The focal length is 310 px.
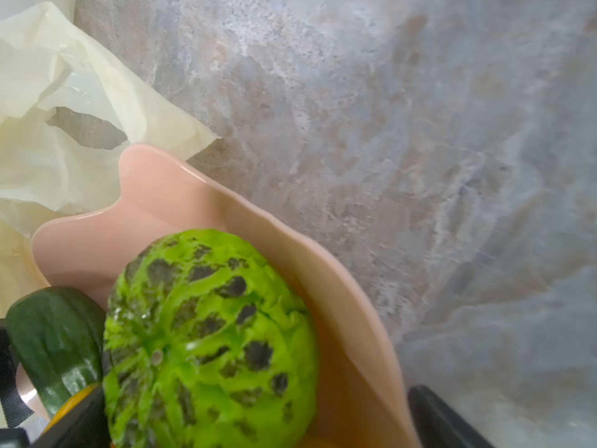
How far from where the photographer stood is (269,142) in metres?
0.16

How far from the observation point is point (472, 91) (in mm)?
115

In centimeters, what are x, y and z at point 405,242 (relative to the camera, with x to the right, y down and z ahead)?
(4.3, 0.7, 13.0)

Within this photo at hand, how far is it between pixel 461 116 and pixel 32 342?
8.35 inches

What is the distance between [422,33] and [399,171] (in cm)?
4.7

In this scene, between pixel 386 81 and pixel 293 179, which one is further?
pixel 293 179

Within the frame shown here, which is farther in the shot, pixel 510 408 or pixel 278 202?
pixel 278 202

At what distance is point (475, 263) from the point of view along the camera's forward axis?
0.392ft

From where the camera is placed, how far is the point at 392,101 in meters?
0.13

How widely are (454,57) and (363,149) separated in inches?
1.65

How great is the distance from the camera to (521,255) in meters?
0.11

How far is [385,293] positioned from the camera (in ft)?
0.45

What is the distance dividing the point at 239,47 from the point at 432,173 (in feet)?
0.37

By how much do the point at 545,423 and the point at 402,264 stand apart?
6.6 cm

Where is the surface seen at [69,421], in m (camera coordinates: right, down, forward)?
(-0.058, 0.046, 0.070)

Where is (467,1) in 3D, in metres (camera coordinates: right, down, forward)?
(0.057, -0.071, 0.114)

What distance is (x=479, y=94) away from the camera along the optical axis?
0.11 meters

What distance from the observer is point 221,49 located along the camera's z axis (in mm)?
167

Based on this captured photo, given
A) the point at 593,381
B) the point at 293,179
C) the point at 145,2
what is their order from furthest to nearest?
the point at 145,2, the point at 293,179, the point at 593,381

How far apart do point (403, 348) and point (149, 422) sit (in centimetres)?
10.2

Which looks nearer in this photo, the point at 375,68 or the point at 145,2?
the point at 375,68

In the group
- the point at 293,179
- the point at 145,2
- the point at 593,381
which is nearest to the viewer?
the point at 593,381

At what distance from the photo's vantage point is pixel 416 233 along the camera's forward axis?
5.04 inches
